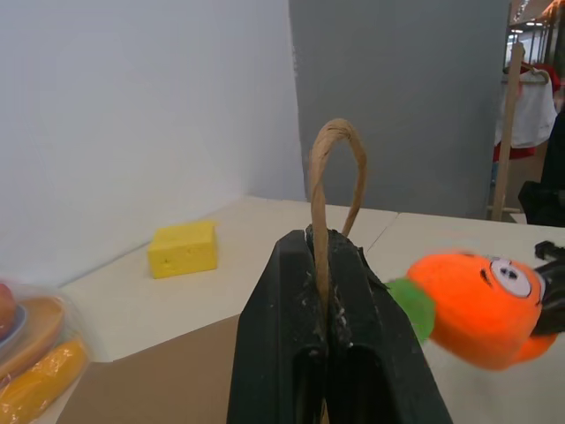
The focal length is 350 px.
more distant of the spot at pixel <211, 259> / the spot at pixel <271, 57> = The spot at pixel <271, 57>.
more distant of the spot at pixel <459, 281> / the spot at pixel <364, 284> = The spot at pixel <459, 281>.
more distant of the spot at pixel <482, 85> / the spot at pixel <339, 291> = The spot at pixel <482, 85>.
